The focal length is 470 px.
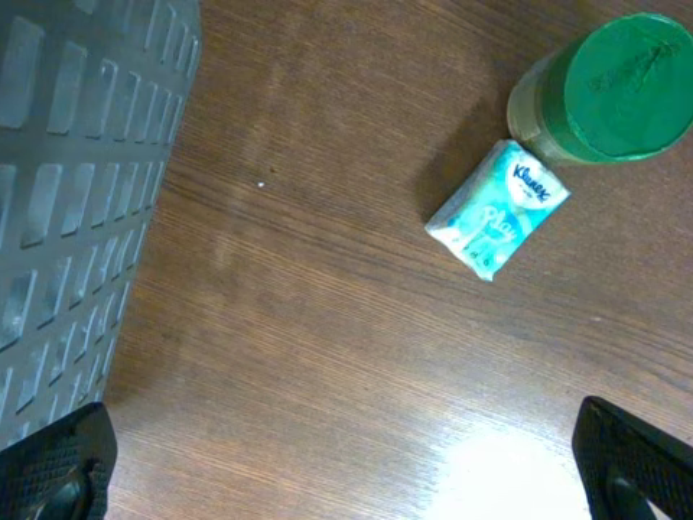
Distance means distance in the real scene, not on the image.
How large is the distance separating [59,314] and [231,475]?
0.211 meters

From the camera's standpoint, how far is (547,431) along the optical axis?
339mm

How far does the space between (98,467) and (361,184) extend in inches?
9.56

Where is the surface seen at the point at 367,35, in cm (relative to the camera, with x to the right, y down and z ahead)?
(1.3, -14.1, 29.3)

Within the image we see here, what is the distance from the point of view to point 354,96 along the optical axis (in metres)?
0.299

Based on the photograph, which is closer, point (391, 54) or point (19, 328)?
point (19, 328)

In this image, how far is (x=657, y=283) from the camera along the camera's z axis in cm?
31.9

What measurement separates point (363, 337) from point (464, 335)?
0.231 ft

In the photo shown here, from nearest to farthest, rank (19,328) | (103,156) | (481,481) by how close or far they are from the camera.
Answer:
1. (19,328)
2. (103,156)
3. (481,481)

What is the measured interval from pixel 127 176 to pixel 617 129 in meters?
0.228

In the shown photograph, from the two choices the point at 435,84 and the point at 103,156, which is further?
the point at 435,84

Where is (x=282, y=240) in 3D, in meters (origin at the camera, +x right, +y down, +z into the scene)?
(-0.043, -0.013, 0.316)

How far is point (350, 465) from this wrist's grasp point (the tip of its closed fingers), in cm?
27.7

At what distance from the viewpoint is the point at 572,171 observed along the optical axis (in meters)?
0.307

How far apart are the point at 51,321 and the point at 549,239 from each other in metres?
0.287

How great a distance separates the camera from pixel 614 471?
0.079m

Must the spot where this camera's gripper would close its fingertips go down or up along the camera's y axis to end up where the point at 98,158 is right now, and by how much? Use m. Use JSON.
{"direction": "up", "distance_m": 0.073}

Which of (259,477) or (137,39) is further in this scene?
(259,477)

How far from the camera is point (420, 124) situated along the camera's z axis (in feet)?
0.991

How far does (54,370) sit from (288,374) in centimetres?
15.9

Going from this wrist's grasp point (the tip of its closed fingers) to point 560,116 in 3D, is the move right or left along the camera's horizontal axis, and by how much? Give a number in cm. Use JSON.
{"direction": "right", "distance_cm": 10.3}

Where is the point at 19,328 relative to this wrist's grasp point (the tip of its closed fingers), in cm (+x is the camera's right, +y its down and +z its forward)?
(-11.3, -1.0, 6.6)

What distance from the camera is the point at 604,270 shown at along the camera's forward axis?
12.52 inches

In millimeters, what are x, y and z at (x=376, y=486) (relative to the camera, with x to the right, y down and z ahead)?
(22, 169, 348)

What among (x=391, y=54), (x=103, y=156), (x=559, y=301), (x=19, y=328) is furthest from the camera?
(x=559, y=301)

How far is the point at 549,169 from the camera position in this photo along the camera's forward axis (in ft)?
1.009

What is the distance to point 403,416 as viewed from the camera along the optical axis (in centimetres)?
33.8
